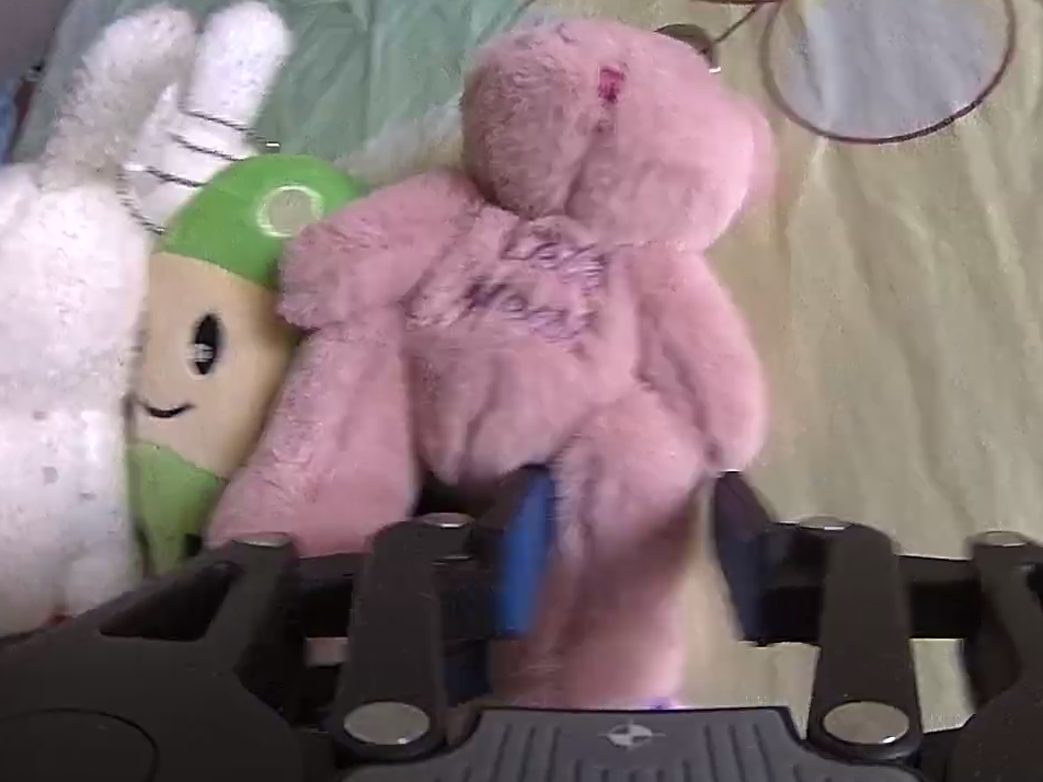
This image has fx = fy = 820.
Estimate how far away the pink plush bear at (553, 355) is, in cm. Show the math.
Real size: about 10.1 cm
Endpoints: (282, 265), (766, 427)
Size in the image = sqrt((766 - 282)^2 + (427 - 265)^2) = 510 px
Depth = focal length * real size / size in the image = 820 * 10.1 / 510 = 16.2 cm
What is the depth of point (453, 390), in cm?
14.6
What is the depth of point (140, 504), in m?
0.177
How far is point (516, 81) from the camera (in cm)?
15.5
